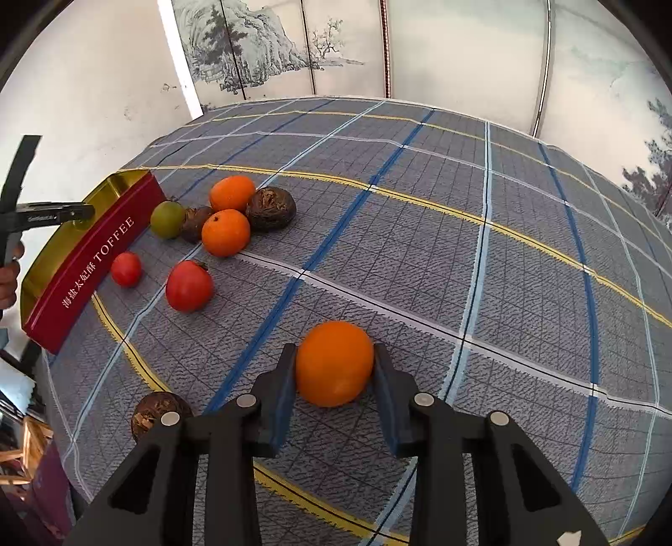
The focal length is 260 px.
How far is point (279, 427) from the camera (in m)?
0.070
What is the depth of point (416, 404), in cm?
7.4
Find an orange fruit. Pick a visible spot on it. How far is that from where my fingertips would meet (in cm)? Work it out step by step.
Where the fingertips would meet: at (336, 356), depth ≈ 12.9 cm
Orange fruit: at (334, 363), depth ≈ 9.7 cm
Ahead = object depth - fingertip depth = 9.7 - 12.9 = -3.2 cm
Right of the fingertips ≈ -0.1 cm
Down from the fingertips ≈ -0.6 cm
Distance = √(ahead² + right² + down²) = √((-3.2)² + (-0.1)² + (-0.6)²) = 3.3 cm
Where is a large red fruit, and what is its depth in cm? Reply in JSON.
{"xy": [188, 286], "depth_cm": 13.7}
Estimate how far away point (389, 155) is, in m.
0.252
